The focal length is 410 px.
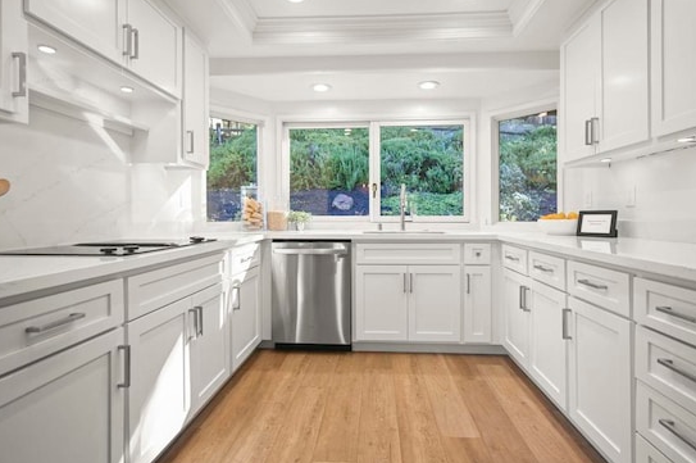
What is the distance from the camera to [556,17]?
2.49m

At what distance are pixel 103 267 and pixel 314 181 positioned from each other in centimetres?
289

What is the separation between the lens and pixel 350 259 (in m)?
3.23

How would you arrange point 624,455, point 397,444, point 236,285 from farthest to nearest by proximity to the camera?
1. point 236,285
2. point 397,444
3. point 624,455

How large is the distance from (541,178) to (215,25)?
277 cm

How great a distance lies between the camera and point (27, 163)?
1765 millimetres

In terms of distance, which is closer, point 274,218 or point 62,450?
point 62,450

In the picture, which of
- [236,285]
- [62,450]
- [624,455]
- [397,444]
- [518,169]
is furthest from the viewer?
[518,169]

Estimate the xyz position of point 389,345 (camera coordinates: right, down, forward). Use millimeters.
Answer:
(319, 881, 3233)

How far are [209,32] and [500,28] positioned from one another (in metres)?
1.96

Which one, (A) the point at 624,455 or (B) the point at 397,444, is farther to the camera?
(B) the point at 397,444

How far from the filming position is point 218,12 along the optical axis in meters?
2.43

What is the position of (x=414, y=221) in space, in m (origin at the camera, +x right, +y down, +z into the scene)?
(0.64, -0.10, 3.96)

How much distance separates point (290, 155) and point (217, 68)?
114cm

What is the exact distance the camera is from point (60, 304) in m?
1.16

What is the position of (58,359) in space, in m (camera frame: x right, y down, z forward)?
(-0.79, 0.35, 1.15)

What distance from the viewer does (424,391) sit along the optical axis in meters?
2.49

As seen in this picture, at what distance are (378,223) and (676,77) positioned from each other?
2.61 metres

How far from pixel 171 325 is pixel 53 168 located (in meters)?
0.90

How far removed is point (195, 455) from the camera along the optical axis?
185 cm

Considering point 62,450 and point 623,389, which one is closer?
point 62,450

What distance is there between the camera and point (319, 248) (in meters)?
3.22

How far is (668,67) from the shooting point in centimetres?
170
